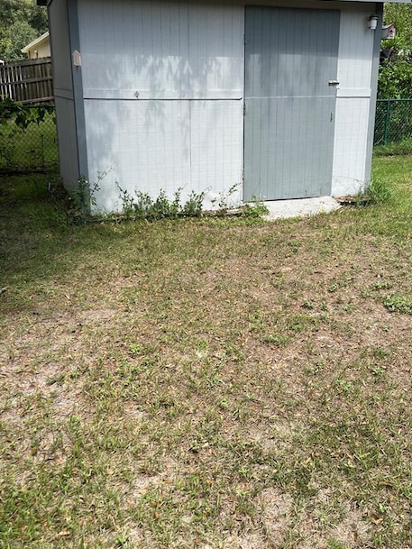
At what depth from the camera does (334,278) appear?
14.9ft

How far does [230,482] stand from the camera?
2337mm

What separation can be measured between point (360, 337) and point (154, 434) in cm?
162

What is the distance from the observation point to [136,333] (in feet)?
11.9

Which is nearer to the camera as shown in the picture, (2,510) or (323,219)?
(2,510)

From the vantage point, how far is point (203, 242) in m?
5.51

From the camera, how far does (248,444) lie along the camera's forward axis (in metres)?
2.56

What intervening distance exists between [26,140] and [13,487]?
10.4 meters

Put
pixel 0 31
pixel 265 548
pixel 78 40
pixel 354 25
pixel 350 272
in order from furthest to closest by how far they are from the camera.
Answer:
pixel 0 31 > pixel 354 25 > pixel 78 40 > pixel 350 272 > pixel 265 548

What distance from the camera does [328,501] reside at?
2233 mm

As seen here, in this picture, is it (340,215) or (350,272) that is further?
(340,215)

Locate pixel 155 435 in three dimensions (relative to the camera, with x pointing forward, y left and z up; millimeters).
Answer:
(2626, 243, -780)

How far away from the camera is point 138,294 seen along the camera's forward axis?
13.8 ft

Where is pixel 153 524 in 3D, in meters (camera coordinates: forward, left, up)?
(2.13, 0.20, -0.97)

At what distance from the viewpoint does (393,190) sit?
7.47 metres

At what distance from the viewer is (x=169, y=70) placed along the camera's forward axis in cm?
598

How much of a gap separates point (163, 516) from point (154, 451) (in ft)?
1.29

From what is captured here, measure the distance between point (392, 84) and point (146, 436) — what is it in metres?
11.0

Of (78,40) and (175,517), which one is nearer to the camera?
(175,517)

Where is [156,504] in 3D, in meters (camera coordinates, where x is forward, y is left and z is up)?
(2.23, 0.20, -0.94)

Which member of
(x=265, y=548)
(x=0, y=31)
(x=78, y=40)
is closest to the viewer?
(x=265, y=548)

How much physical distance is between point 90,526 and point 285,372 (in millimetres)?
1434

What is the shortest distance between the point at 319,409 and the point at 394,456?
1.52 ft
